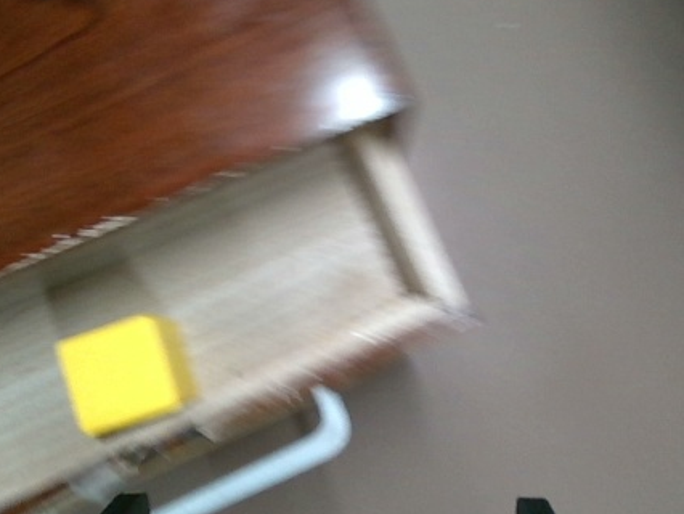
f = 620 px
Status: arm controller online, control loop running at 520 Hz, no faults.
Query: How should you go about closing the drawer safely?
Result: Push its front gently and evenly inward, keeping the gripper's fingers clear of the gap as it closes.
Query: Work out how far left or right the handle seen at (246,476) is from the claw. [inches] Return JSON. Count left as positive.
Result: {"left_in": 2.3}
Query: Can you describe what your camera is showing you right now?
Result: I'm looking down at a piece of reddish-brown wooden furniture with a drawer pulled open, and a yellow block is lying inside. The drawer has a pale interior and a light-coloured handle on its front, and a plain greyish surface lies below. The picture is blurry, so fine details are hard to make out.
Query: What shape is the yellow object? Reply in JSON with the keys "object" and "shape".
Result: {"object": "yellow object", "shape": "block"}
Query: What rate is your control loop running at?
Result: My control loop is running at 520 Hz.
Query: Camera distance of the handle seen at (246,476)? [inches] Return JSON.
Result: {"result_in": 12.9}
